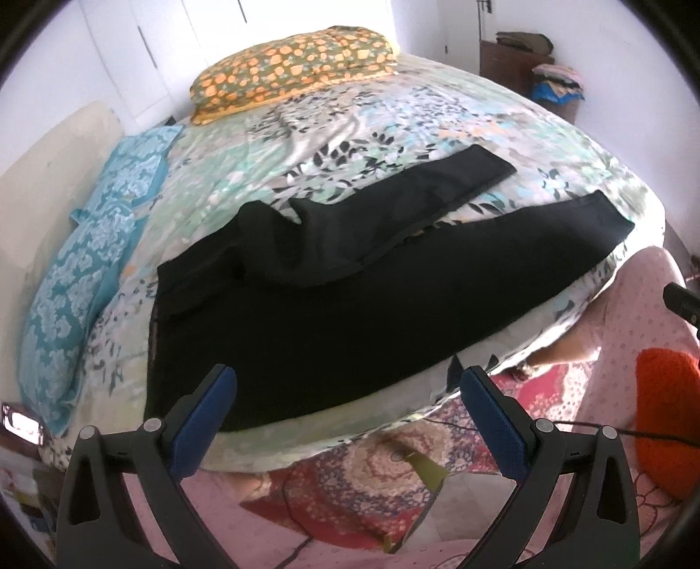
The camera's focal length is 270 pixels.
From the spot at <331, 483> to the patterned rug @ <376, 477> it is 4.9in.
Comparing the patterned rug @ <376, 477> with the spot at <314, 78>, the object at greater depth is the spot at <314, 78>.
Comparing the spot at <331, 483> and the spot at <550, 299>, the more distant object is the spot at <331, 483>.
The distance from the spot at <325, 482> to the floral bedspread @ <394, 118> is 40.3in.
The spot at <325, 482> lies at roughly 23.4in from the camera.
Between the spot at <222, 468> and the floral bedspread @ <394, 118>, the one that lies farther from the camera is the floral bedspread @ <394, 118>.
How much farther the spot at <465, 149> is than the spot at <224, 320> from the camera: 5.3in.
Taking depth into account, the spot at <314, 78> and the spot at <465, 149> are 31.9in apart.
